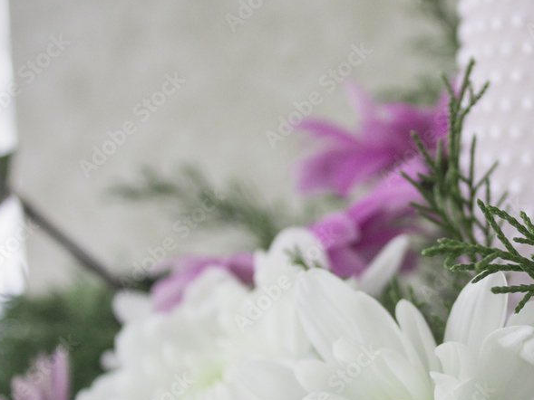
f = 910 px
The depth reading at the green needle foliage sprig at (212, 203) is 24.4 cm.
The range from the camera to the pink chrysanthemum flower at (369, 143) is 22.0 cm.
